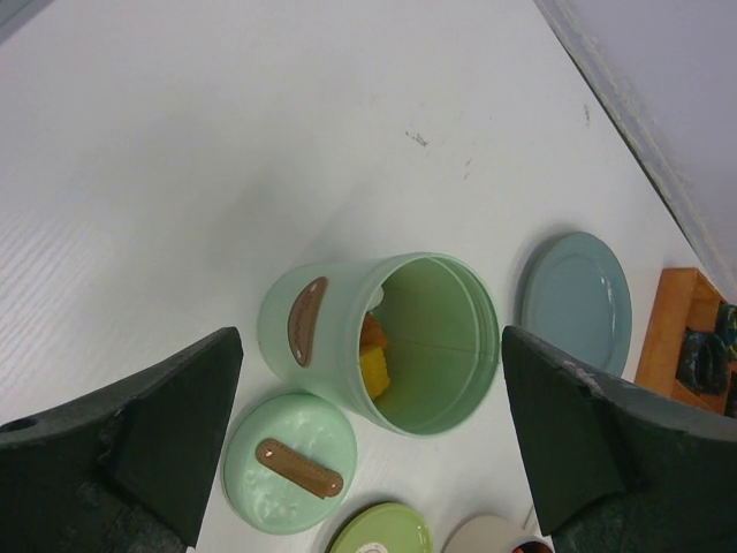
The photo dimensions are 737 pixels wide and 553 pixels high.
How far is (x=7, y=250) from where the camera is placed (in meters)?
0.271

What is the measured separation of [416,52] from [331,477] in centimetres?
39.9

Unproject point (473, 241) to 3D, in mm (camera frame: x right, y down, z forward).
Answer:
(105, -36, 480)

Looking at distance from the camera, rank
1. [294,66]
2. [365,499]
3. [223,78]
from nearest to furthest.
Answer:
[223,78], [294,66], [365,499]

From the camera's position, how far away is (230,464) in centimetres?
32.9

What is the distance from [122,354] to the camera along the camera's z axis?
11.92 inches

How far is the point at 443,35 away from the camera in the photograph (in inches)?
18.40

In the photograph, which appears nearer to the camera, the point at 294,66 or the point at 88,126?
the point at 88,126

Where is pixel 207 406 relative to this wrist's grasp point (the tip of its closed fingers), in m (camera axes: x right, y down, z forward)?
(-0.042, 0.015, -0.031)

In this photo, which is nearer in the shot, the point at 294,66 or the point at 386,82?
the point at 294,66

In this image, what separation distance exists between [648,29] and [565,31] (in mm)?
94

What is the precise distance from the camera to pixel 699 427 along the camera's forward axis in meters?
0.066

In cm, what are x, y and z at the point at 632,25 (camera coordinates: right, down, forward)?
(31.1, -30.1, 53.6)

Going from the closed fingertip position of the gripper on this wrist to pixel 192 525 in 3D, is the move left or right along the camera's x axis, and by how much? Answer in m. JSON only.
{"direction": "left", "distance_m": 0.043}

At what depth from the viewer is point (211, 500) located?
33.2cm

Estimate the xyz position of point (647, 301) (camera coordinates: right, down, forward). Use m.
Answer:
(0.408, 0.038, 0.667)

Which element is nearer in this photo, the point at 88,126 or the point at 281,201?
the point at 88,126

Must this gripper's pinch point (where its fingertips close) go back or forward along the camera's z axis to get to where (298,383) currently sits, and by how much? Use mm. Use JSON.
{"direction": "forward", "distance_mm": 172}

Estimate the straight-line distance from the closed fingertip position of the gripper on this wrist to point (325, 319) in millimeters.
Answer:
115

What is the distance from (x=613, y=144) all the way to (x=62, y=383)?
68.7 centimetres

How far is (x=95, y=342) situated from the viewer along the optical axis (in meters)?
0.294

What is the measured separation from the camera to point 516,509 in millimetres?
504

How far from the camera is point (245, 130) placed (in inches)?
13.85

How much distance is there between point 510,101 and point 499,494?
17.46 inches

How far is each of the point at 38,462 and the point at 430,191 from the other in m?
0.417

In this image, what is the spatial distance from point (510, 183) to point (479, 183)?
5.0cm

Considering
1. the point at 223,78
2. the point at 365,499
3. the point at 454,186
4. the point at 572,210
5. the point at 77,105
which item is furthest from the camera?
the point at 572,210
